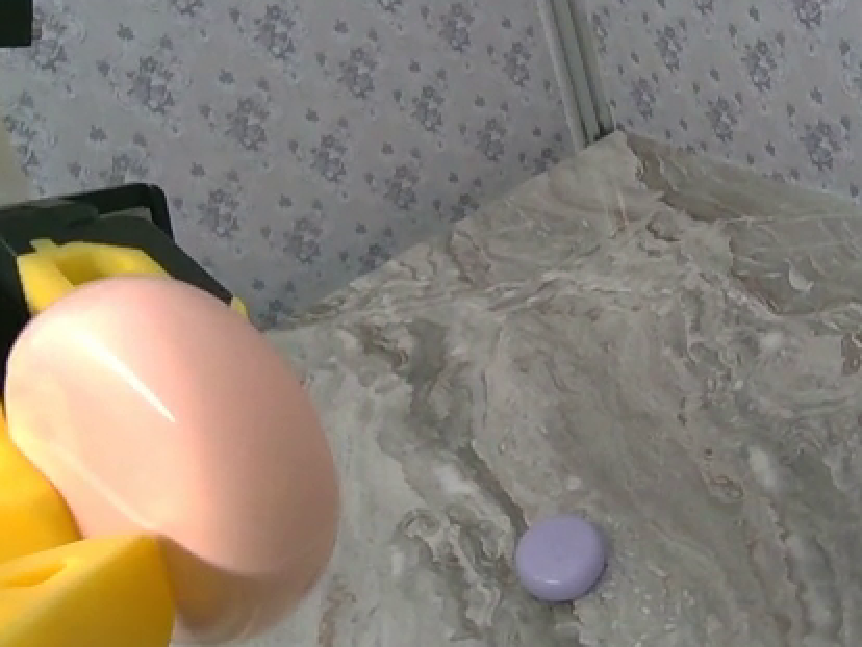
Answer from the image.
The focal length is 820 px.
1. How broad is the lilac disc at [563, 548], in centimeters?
4.9 cm.
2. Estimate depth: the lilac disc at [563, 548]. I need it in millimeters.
442 mm.
